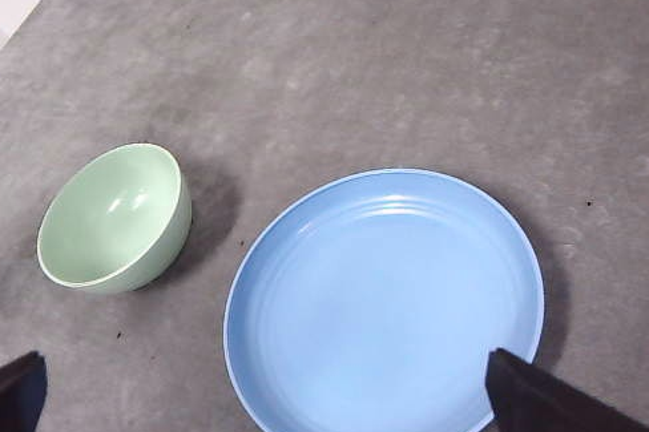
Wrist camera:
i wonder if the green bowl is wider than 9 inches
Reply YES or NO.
NO.
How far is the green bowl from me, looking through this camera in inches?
21.5 inches.
